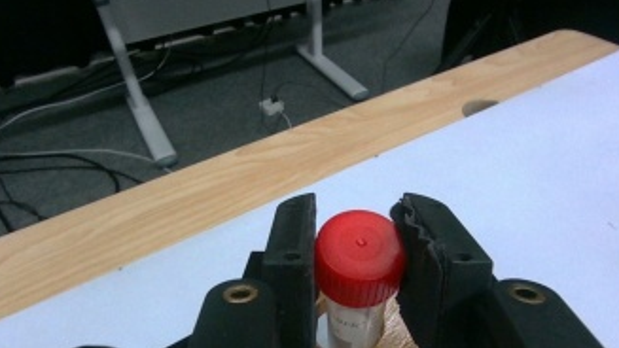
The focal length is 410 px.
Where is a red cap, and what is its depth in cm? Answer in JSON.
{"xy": [360, 258], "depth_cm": 8.9}
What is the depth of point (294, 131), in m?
0.386
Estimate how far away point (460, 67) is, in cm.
46.7
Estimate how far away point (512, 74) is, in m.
0.452
